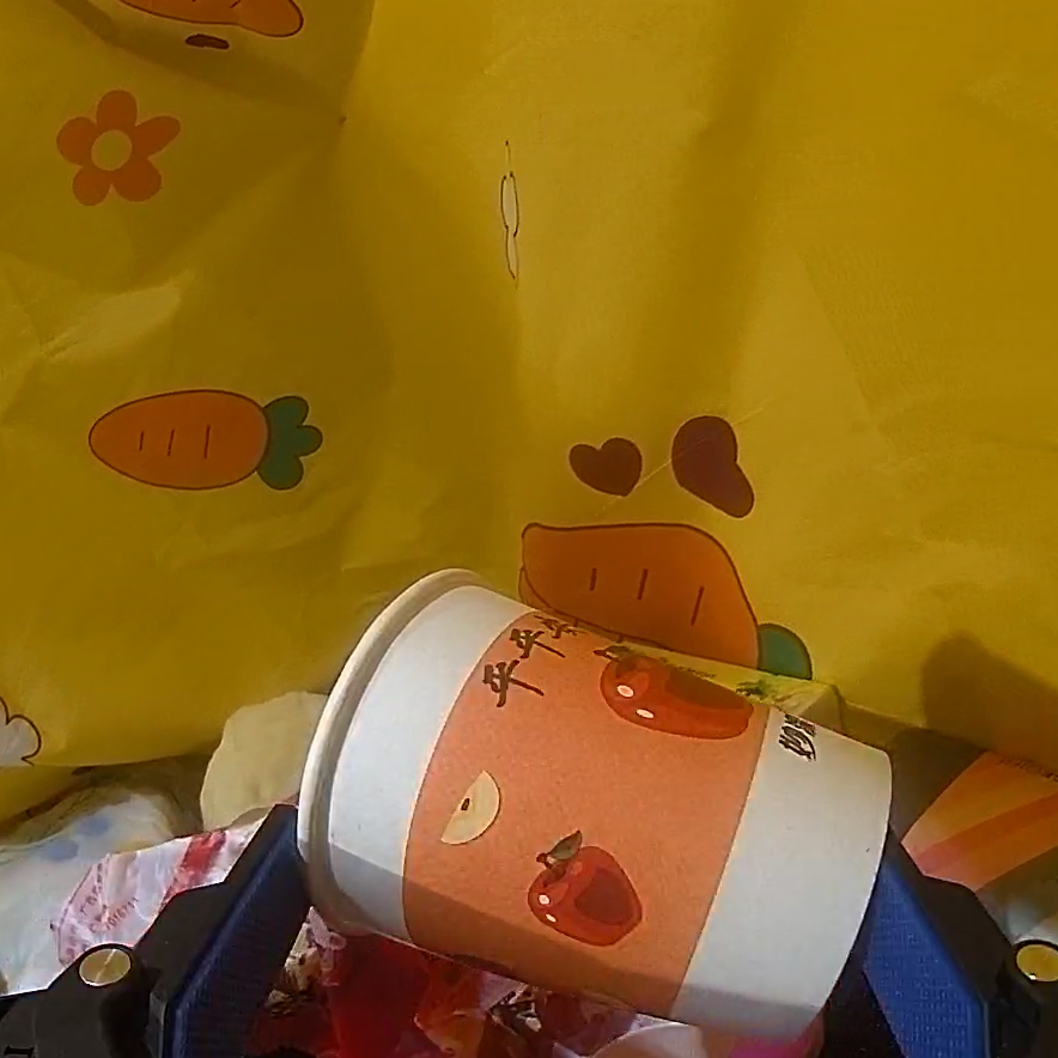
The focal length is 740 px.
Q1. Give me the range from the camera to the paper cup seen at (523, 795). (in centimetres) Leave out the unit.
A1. 9.8

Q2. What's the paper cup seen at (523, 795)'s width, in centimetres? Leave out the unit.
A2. 5.3

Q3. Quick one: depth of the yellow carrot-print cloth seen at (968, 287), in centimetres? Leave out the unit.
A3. 18.5

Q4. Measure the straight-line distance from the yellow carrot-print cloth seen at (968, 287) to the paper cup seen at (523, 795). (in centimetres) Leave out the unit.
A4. 20.0

